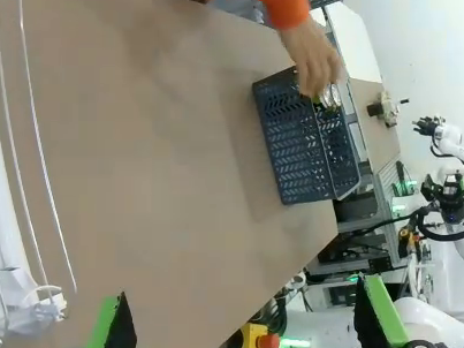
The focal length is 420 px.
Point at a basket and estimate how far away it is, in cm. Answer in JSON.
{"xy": [309, 135], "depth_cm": 82.1}
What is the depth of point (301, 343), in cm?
96.3
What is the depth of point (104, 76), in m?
0.536
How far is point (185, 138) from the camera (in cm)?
66.0
